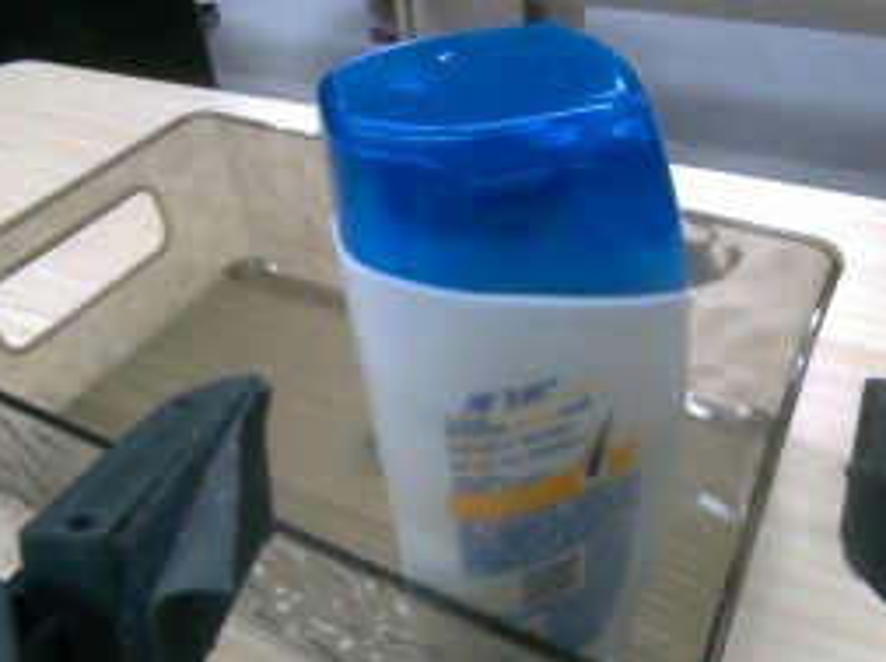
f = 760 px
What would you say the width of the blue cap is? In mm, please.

Around 42 millimetres across.

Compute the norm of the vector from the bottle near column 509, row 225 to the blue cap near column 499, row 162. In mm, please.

Around 9 millimetres, point to point.

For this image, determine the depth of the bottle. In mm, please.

The depth is 96 millimetres.

